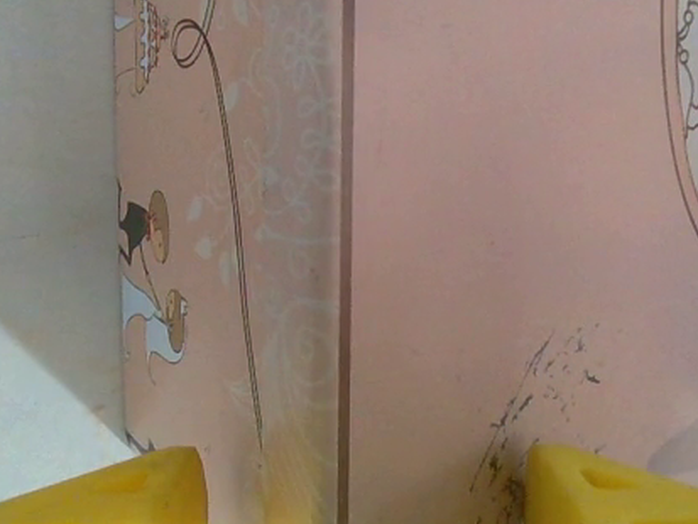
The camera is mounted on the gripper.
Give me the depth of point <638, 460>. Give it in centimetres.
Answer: ~11.1 centimetres.
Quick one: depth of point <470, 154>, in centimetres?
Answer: ~8.0 centimetres.
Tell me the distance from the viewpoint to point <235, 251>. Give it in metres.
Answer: ~0.090 metres.
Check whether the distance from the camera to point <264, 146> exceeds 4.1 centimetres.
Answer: Yep.
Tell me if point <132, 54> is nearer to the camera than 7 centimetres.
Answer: Nope.
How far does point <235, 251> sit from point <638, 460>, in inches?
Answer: ~3.0 inches.
